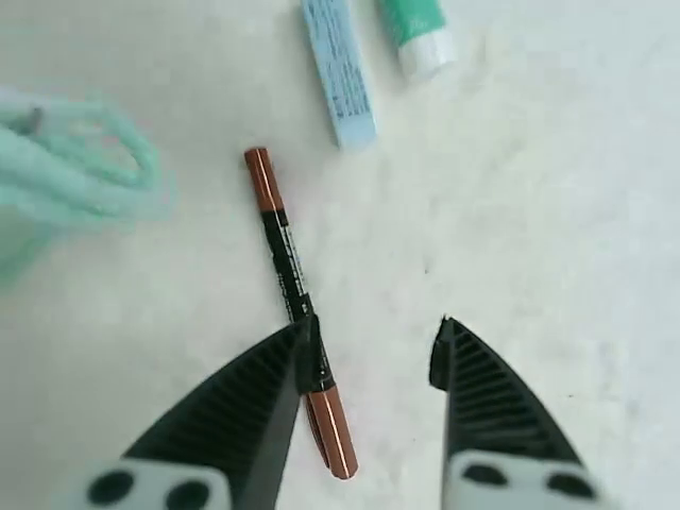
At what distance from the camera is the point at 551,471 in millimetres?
76

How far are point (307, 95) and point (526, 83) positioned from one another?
0.092 metres

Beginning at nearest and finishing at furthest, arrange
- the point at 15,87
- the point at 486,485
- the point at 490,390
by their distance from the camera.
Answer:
the point at 486,485
the point at 490,390
the point at 15,87

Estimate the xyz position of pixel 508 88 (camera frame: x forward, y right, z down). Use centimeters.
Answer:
(20.3, 6.7, -7.0)

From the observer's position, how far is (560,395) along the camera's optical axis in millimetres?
219

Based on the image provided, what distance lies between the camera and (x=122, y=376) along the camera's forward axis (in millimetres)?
213

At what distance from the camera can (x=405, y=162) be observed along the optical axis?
0.673 feet

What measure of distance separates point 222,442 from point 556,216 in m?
0.175

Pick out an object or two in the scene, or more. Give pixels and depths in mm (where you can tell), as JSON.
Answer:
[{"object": "pen", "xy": [292, 303], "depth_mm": 210}, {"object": "green stick", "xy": [412, 30], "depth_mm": 188}, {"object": "cord", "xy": [85, 175]}, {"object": "pale blue stick", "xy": [338, 69], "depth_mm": 191}]

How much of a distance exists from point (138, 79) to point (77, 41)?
0.029 m

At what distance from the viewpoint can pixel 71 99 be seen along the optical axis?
198mm

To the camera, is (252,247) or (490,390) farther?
(252,247)

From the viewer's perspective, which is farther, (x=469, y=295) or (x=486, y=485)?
(x=469, y=295)

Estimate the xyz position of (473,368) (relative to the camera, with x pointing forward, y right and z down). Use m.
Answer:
(0.109, 0.028, 0.026)

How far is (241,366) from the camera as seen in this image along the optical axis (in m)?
0.112

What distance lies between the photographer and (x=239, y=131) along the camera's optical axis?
0.201 metres

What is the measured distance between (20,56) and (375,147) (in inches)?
5.90

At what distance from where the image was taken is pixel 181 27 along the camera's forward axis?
19.6 cm
